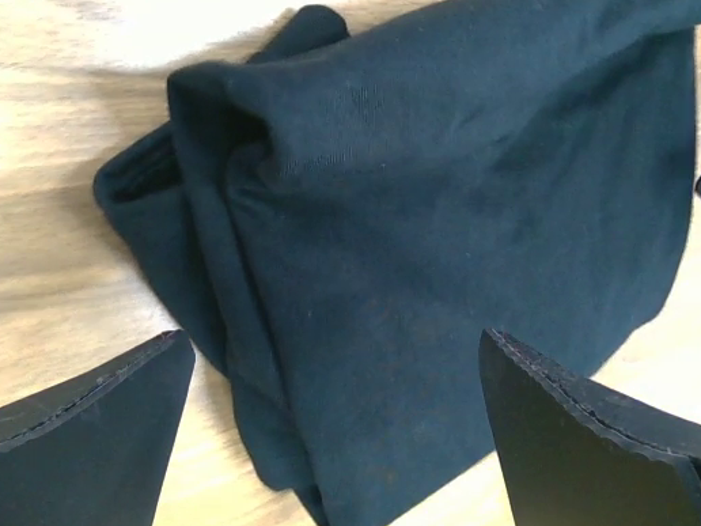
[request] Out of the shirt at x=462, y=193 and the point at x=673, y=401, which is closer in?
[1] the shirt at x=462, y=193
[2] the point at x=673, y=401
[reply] [1] the shirt at x=462, y=193
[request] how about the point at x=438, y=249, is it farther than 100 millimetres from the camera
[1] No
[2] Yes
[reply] [2] Yes
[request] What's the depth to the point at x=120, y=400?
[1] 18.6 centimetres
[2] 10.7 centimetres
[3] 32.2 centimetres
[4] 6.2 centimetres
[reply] [2] 10.7 centimetres
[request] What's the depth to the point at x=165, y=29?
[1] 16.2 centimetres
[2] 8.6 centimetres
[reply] [1] 16.2 centimetres
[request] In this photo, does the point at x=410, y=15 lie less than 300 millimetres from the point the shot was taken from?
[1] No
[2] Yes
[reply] [2] Yes
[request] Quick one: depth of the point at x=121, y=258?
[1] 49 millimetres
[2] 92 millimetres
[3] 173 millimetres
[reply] [3] 173 millimetres
